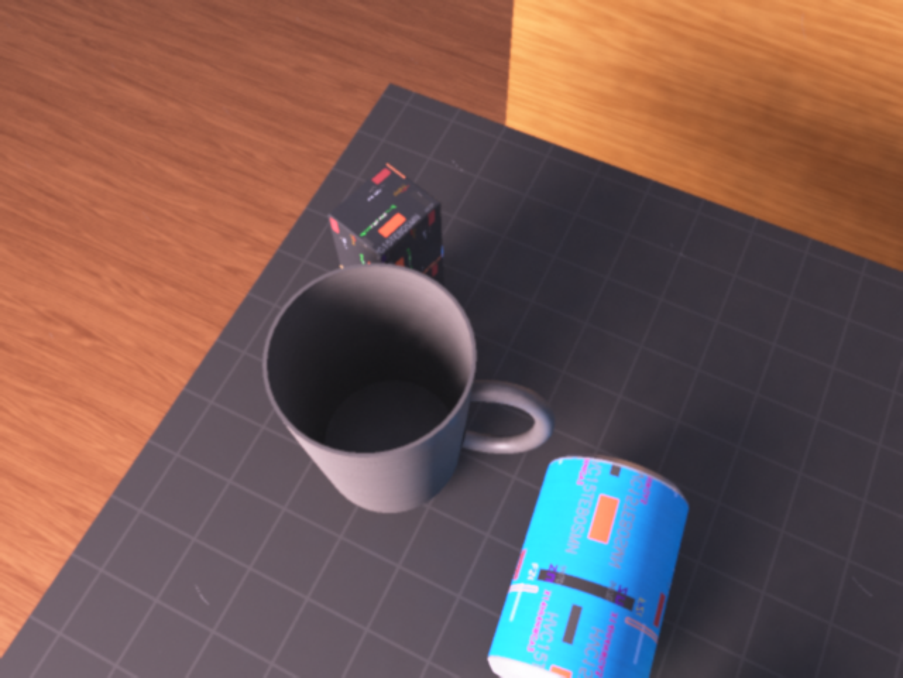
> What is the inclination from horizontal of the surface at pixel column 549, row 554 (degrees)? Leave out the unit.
42
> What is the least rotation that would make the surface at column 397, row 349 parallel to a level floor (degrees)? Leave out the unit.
86
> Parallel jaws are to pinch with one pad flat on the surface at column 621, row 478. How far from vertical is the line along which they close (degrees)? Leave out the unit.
4
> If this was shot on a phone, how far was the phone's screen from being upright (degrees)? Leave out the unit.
64
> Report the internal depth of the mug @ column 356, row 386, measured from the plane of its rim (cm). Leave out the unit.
12
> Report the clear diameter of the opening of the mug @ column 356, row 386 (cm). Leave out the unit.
9
